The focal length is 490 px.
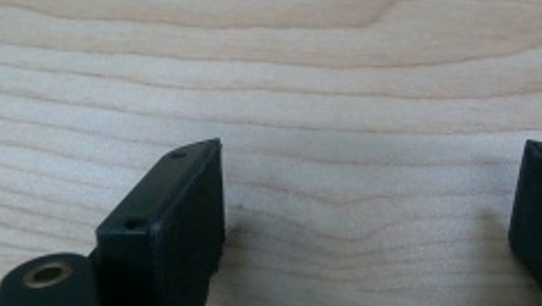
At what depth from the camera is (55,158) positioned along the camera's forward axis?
0.12 metres

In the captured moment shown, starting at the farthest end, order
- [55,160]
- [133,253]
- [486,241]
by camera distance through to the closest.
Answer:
[55,160], [486,241], [133,253]

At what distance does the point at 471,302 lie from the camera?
9.6 cm

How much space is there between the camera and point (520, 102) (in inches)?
4.66

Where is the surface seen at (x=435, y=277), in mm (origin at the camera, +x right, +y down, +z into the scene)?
(35, 26, 99)

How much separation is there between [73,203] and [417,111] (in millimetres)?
85

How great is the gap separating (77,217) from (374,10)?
0.310 feet

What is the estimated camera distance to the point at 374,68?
12.8cm

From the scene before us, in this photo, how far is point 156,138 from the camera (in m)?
0.12

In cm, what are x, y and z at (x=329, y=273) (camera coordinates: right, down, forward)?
(1.3, 2.5, 10.2)

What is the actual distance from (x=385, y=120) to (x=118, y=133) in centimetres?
6.6

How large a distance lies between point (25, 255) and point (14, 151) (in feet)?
0.09

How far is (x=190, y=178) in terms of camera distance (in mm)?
78

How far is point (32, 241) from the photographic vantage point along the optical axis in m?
0.11

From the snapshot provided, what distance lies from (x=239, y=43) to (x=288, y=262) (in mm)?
63

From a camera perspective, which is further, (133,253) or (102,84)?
(102,84)

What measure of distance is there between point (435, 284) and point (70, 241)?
7.9 cm

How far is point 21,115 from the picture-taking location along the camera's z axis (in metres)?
0.13

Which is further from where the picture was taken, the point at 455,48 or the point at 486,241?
the point at 455,48

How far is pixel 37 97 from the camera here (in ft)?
0.43

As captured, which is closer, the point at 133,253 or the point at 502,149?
the point at 133,253

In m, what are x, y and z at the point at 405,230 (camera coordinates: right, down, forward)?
(0.030, 0.017, 0.105)

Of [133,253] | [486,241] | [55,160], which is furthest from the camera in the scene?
[55,160]
